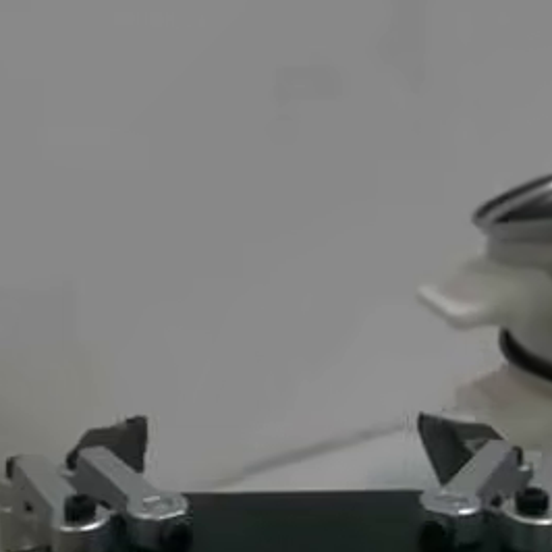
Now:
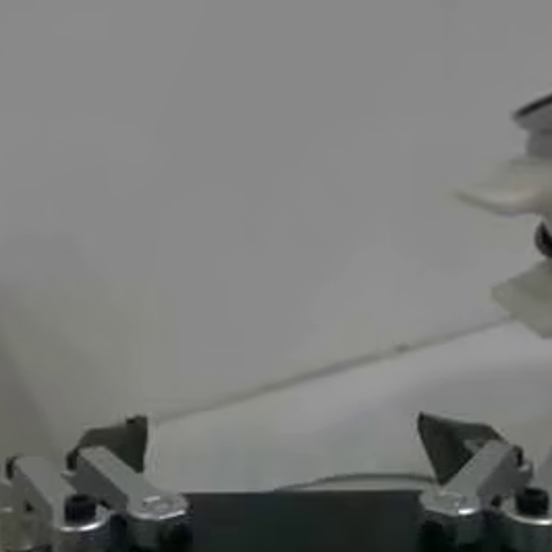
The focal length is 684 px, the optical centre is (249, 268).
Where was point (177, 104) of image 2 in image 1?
[146, 182]
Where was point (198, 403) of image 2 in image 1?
[168, 486]
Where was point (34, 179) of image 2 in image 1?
[1, 257]
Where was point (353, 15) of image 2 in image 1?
[322, 94]
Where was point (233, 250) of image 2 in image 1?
[204, 328]
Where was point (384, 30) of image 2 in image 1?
[353, 109]
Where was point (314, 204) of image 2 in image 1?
[285, 281]
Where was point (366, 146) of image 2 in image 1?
[337, 223]
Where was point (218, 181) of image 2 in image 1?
[188, 259]
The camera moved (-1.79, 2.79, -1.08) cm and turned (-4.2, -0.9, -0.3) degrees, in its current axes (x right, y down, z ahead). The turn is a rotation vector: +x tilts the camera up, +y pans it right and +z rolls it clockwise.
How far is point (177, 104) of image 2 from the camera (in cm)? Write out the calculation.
In image 1: (146, 182)
Lens distortion: small
With the camera's turn undone = (146, 182) rotated by (4.2, 0.9, 0.3) degrees = (156, 130)
Parallax in y = 130 - 104 = 26 px
Pixels from centre = 130 - 268 = -138 px
Depth = (focal length × move down - pixels from centre × move ahead) / parallax = (684 × 2.79 - (-138) × (-1.08)) / 26 = (1908.36 - 149.04) / 26 = 1759.32 / 26 = 67.7 cm
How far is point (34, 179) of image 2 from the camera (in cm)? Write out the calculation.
In image 1: (1, 257)
Lens distortion: small
With the camera's turn undone = (1, 257) rotated by (4.2, 0.9, 0.3) degrees = (12, 206)
Parallax in y = 206 - 179 = 27 px
Pixels from centre = 206 - 268 = -62 px
Depth = (focal length × move down - pixels from centre × move ahead) / parallax = (684 × 2.79 - (-62) × (-1.08)) / 27 = (1908.36 - 66.96) / 27 = 1841.4 / 27 = 68.2 cm
